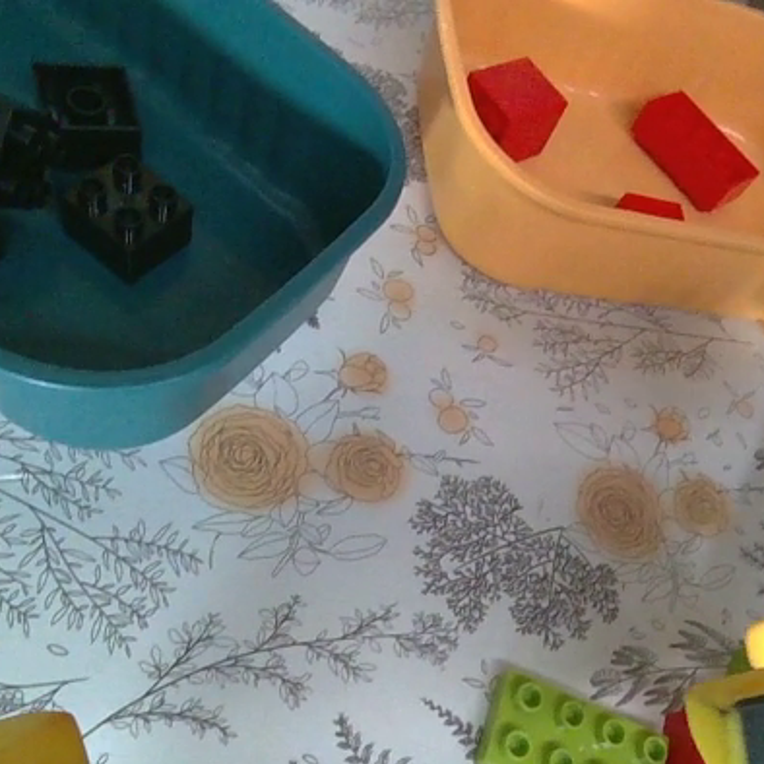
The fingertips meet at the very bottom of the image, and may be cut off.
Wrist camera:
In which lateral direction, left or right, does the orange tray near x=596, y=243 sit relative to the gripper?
right
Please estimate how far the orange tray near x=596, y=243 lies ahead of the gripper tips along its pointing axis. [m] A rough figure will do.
0.24 m
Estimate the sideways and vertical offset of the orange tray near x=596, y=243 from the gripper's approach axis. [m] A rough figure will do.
right by 0.06 m, up by 0.02 m
